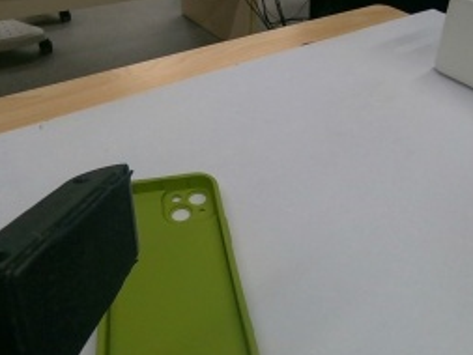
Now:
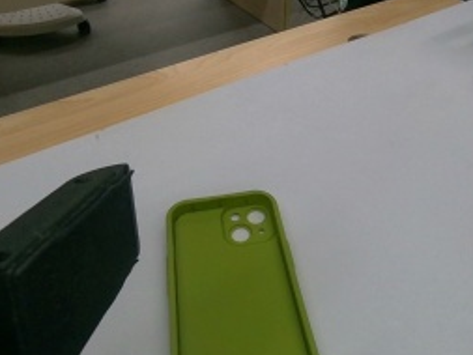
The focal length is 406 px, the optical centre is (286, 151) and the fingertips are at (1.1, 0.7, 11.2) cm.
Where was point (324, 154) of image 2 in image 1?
[269, 143]
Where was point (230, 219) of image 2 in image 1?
[171, 200]
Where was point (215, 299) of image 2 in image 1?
[151, 274]
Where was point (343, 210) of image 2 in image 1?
[284, 193]
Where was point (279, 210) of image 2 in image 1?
[220, 191]
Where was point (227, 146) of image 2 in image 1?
[173, 135]
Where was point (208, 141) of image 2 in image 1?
[154, 130]
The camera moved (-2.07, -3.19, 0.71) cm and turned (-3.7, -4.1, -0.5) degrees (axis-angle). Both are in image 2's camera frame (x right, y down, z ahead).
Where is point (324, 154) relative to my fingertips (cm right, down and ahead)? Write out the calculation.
Same point in image 1: (269, 143)
Lens distortion: small
Without the rotation = (269, 143) rotated by (3.7, 4.1, 0.5) degrees = (298, 117)
Parallax in y = 117 − 154 = -37 px
Pixels from centre = 117 − 151 = -34 px
Depth = (focal length × move down − pixels from centre × move ahead) ÷ parallax = (406 × (-3.19) − (-34) × 0.71) ÷ (-37) = (-1295.14 − (-24.14)) ÷ (-37) = -1271 ÷ (-37) = 34.4 cm
Right of the camera = (x − centre x) × depth ÷ focal length = (324 − 286) × 34.4 ÷ 406 = 3.2 cm
Down from the camera = (y − centre y) × depth ÷ focal length = (154 − 151) × 34.4 ÷ 406 = 0.3 cm
From the fingertips = (right, down, depth) − fingertips = (3.2, 0.3, 34.4) − (1.1, 0.7, 11.2) = (2.1, -0.4, 23.2) cm
Is that point where the fingertips would close? no
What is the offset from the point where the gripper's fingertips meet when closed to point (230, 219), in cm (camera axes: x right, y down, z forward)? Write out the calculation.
Same point in image 1: (171, 200)
Lens distortion: small
Without the rotation = (171, 200) rotated by (3.7, 4.1, 0.5) degrees = (202, 172)
Parallax in y = 172 − 219 = -47 px
Pixels from centre = 172 − 151 = 21 px
Depth = (focal length × move down − pixels from centre × move ahead) ÷ parallax = (406 × (-3.19) − 21 × 0.71) ÷ (-47) = (-1295.14 − 14.91) ÷ (-47) = -1310.05 ÷ (-47) = 27.9 cm
Right of the camera = (x − centre x) × depth ÷ focal length = (230 − 286) × 27.9 ÷ 406 = -3.8 cm
Down from the camera = (y − centre y) × depth ÷ focal length = (219 − 151) × 27.9 ÷ 406 = 4.7 cm
From the fingertips = (right, down, depth) − fingertips = (-3.8, 4.7, 27.9) − (1.1, 0.7, 11.2) = (-4.9, 4.0, 16.7) cm
Is that point where the fingertips would close? no
